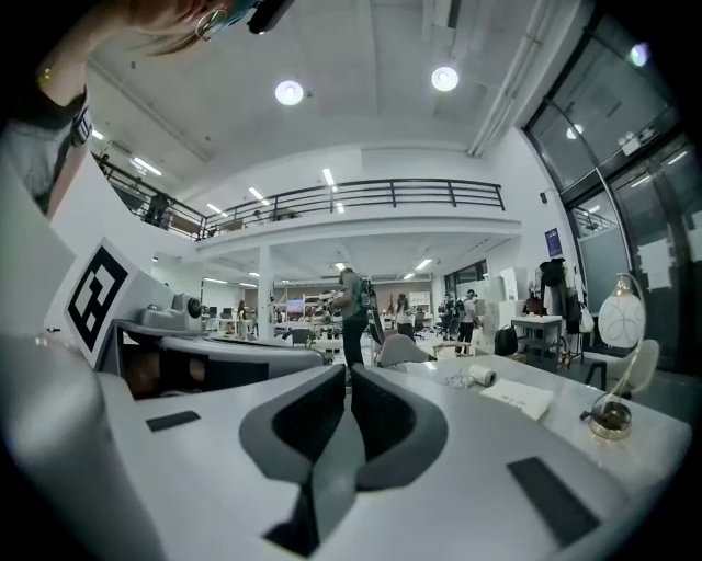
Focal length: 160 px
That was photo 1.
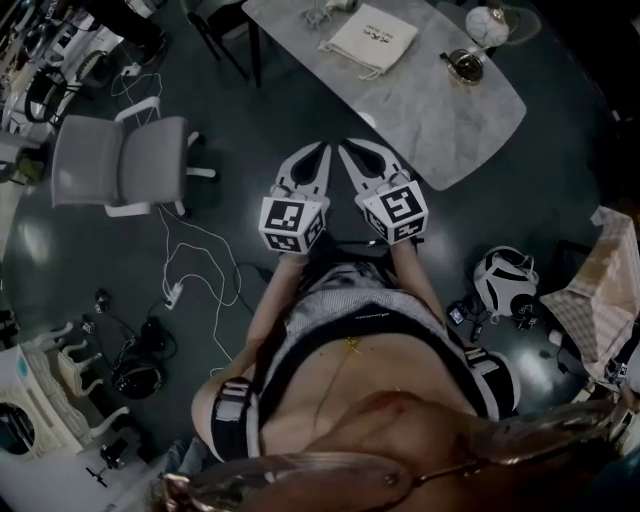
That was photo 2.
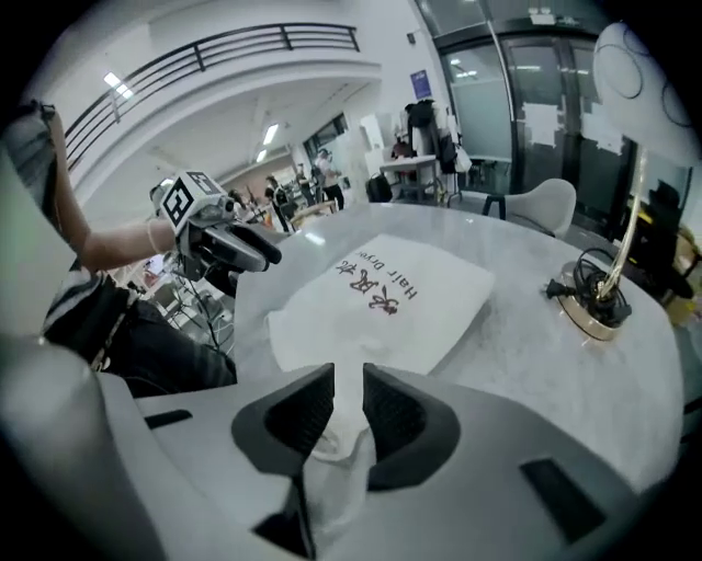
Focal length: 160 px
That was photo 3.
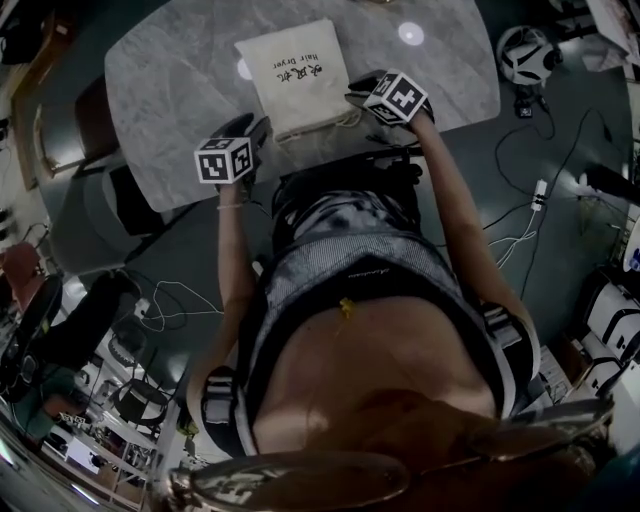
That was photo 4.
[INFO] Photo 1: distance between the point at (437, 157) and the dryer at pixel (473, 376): 4.56 m
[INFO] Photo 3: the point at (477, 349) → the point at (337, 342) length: 0.18 m
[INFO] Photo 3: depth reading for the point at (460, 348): 0.17 m
